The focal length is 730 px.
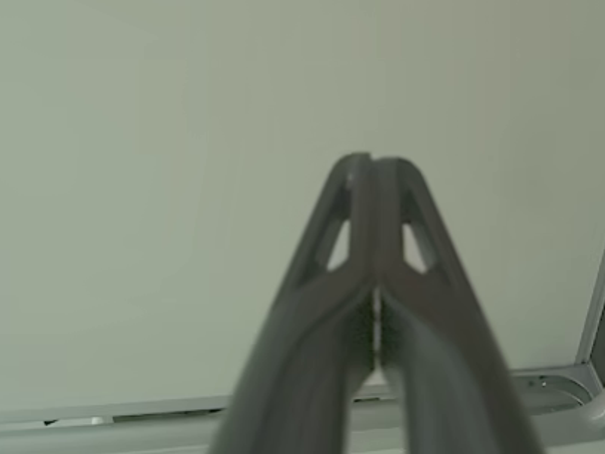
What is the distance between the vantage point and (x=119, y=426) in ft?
3.150

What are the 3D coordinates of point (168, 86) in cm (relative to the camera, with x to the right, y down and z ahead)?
(-13.4, -14.1, 72.9)

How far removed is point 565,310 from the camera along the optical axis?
96.3 centimetres

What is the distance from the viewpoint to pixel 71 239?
83.4 centimetres

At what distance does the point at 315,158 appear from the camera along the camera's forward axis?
0.790 m

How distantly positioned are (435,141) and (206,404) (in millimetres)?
476

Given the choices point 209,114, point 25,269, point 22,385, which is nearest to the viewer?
point 209,114

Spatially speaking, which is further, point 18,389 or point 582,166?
point 18,389

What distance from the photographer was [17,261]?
0.849 metres

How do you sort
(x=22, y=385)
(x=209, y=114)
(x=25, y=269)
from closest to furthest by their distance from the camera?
1. (x=209, y=114)
2. (x=25, y=269)
3. (x=22, y=385)

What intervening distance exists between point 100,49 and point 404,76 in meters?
0.304

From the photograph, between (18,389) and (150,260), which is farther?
(18,389)

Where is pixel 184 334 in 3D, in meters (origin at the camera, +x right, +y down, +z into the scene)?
(-0.142, 0.130, 0.937)

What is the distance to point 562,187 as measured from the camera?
2.737 feet

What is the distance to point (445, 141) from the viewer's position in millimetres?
789

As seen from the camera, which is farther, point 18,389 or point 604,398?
point 18,389

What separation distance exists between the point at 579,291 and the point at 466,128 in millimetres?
310

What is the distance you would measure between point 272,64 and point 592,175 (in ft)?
1.305

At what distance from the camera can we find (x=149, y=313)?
2.991 feet

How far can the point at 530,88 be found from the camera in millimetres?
749

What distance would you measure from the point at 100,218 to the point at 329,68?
30.6cm

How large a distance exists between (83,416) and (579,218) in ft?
2.252

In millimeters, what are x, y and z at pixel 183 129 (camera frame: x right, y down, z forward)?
(-123, -102, 761)
